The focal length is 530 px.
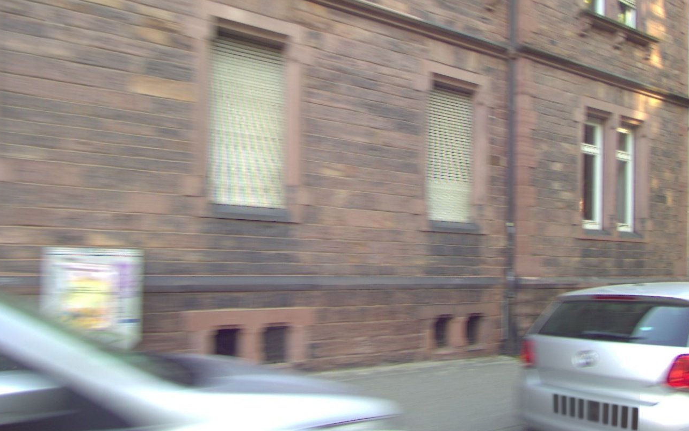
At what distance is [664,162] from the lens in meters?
10.8

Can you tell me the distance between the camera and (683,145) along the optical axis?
11223 millimetres

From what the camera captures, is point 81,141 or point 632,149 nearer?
point 81,141

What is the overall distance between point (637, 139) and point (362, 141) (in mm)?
6228

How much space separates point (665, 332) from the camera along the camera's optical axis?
357cm

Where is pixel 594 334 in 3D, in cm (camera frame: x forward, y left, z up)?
(386, -181, -83)

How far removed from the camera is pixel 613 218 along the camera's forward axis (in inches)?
385

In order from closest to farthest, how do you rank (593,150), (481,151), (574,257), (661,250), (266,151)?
(266,151) → (481,151) → (574,257) → (593,150) → (661,250)

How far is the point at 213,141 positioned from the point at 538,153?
5265 millimetres

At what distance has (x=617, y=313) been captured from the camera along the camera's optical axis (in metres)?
3.92

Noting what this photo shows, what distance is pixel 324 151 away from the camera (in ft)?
22.4

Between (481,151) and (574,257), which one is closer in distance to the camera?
(481,151)

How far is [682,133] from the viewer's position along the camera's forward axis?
1122 cm

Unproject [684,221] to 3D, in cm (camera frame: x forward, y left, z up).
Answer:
(1134, -708, -14)

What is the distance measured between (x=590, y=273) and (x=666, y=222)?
2682 mm

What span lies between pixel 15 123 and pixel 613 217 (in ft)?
32.2

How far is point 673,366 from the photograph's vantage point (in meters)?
3.47

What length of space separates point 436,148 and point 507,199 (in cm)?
142

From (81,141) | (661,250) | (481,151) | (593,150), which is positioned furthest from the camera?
(661,250)

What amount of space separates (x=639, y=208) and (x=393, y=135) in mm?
5741

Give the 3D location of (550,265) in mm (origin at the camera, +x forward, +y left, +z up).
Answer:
(8765, -3369, -795)

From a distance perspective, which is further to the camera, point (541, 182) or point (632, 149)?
point (632, 149)

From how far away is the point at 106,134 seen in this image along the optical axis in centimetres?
542
